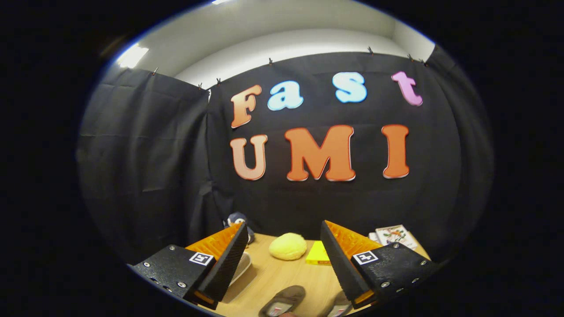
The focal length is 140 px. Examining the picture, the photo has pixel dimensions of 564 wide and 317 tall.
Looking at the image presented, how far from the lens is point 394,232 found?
1.441 ft

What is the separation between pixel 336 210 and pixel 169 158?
3.773 feet

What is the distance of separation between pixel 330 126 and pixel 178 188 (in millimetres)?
1098

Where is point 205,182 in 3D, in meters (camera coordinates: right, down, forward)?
(-0.648, 0.162, 1.027)

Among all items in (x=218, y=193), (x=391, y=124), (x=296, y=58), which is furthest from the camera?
(x=218, y=193)

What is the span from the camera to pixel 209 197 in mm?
1002

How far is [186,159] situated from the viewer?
91.7 centimetres

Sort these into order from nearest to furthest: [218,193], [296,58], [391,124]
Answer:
[391,124] → [296,58] → [218,193]

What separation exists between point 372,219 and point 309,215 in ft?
1.179

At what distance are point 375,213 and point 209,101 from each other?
168.8cm

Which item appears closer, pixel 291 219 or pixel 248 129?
pixel 291 219

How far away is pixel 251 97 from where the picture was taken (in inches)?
36.85

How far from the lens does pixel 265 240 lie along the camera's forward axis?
67.7cm

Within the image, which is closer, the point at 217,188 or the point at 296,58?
the point at 296,58

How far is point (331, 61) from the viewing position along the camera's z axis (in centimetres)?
69.0

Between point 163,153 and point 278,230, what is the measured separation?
3.280ft

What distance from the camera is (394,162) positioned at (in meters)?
0.589

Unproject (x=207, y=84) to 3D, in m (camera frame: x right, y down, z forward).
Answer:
(-0.954, -1.105, 1.287)

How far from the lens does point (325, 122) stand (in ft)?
2.384

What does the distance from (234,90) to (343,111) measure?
2.985 ft

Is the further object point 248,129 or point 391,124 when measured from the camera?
point 248,129

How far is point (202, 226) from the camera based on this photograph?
35.42 inches

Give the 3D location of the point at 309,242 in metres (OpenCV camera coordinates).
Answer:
(0.112, 0.452, 0.623)
